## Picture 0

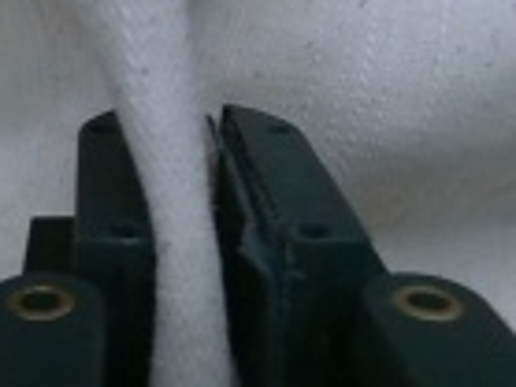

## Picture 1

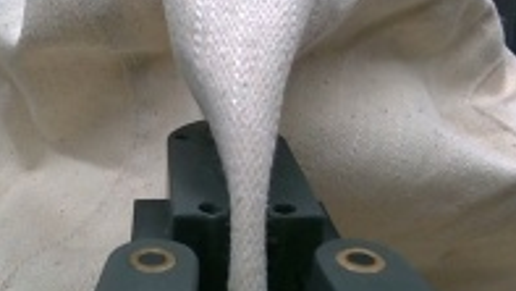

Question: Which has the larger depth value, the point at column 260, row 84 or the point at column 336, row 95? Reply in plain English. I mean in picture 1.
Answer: Of the point at column 260, row 84 and the point at column 336, row 95, the one with the larger depth is the point at column 336, row 95.

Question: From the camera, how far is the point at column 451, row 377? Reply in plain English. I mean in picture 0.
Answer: The distance between the lens and the point at column 451, row 377 is 6.5 cm.

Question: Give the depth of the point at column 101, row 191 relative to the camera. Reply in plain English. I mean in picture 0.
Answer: The distance from the camera to the point at column 101, row 191 is 8.5 cm.

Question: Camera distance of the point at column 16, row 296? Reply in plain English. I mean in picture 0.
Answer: The distance between the lens and the point at column 16, row 296 is 7.1 cm.

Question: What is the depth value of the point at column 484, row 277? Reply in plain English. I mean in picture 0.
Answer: Looking through the camera, the point at column 484, row 277 is about 15.2 cm away.

